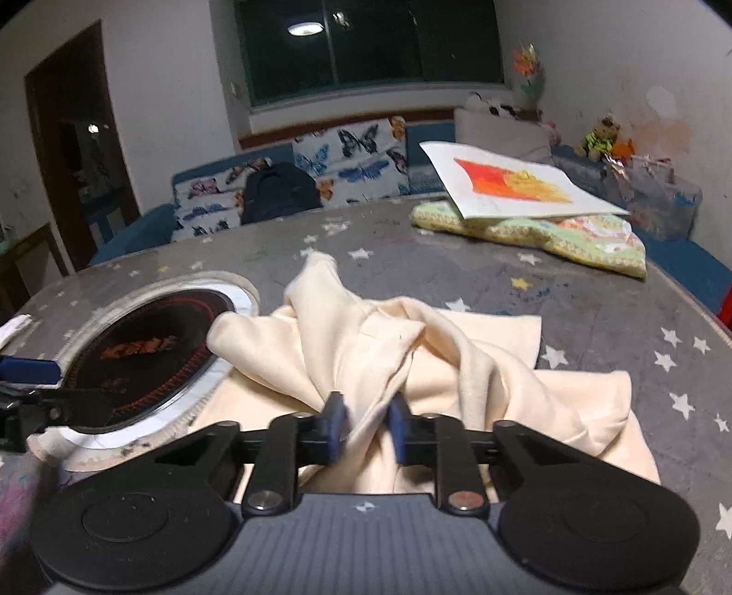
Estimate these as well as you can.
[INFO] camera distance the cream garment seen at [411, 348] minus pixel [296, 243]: -0.31 m
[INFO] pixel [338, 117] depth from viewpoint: 2.10 m
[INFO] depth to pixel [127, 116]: 1.58 m
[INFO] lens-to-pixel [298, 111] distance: 2.18 m
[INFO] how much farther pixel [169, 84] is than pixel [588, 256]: 1.22 m
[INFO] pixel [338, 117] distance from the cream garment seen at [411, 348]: 2.31 m
